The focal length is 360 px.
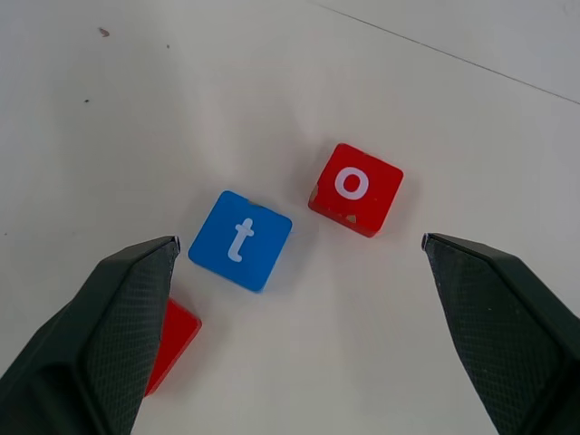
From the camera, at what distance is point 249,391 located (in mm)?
143

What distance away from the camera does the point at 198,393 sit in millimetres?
142

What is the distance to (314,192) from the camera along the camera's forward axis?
160mm

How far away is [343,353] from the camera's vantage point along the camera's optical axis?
14.8 centimetres

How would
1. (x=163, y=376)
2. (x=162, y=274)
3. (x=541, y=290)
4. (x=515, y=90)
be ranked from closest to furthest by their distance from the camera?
1. (x=541, y=290)
2. (x=162, y=274)
3. (x=163, y=376)
4. (x=515, y=90)

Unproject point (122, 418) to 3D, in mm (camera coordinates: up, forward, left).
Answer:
(-39, 69, 31)

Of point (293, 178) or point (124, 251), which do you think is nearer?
point (124, 251)

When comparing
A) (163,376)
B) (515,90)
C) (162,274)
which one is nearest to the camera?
(162,274)

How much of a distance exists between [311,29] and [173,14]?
80 mm

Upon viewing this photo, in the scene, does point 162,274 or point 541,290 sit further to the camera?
point 162,274

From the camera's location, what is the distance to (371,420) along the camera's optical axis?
14.0 centimetres

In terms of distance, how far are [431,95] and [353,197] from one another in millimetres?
84

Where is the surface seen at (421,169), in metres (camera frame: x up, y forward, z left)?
(0.024, 0.175, -0.068)

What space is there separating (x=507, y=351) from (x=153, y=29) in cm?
22.3

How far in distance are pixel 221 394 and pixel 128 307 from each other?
0.09 metres

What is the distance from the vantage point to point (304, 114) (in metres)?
0.19

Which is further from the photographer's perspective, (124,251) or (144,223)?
(144,223)

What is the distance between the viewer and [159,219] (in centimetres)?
16.6

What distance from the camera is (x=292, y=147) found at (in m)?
0.18

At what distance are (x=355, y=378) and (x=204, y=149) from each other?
127mm

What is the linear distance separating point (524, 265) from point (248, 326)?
4.27 inches

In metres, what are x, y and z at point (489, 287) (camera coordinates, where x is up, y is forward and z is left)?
(-0.014, 0.073, -0.042)

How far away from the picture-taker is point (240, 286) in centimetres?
14.5
